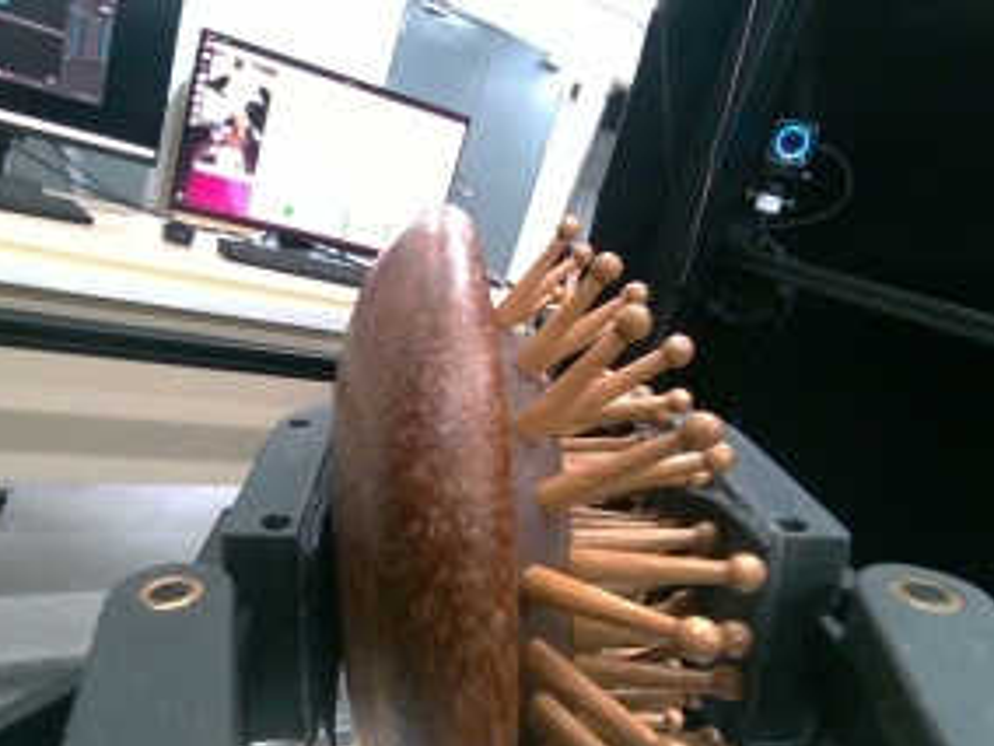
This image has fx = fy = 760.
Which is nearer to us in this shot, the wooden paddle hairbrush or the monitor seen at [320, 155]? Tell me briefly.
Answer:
The wooden paddle hairbrush, I think.
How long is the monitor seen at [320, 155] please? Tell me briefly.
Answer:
Around 60 cm long.
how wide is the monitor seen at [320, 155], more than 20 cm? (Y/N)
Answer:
Y.
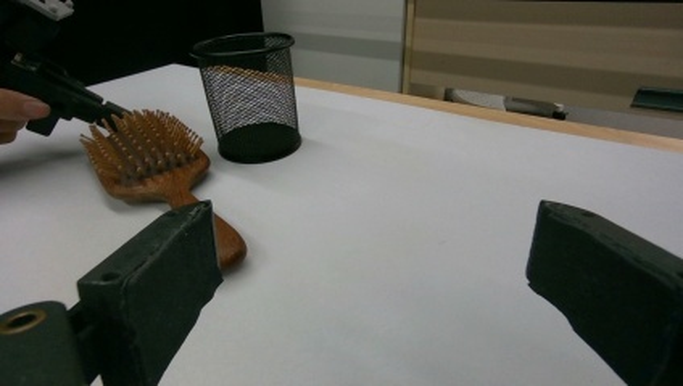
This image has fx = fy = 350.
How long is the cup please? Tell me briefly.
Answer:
Around 13 cm long.
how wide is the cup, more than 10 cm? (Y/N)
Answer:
N.
